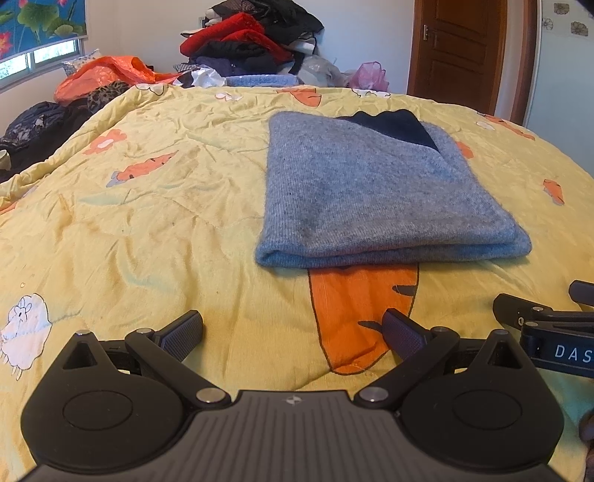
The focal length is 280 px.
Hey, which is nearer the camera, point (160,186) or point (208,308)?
point (208,308)
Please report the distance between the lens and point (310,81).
approximately 159.4 cm
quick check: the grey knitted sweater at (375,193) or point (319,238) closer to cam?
point (319,238)
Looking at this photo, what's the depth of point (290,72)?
approximately 160.3 cm
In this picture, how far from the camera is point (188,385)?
approximately 6.4 cm
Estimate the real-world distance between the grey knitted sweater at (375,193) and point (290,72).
approximately 179.5 cm
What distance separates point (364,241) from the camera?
approximately 16.8 cm
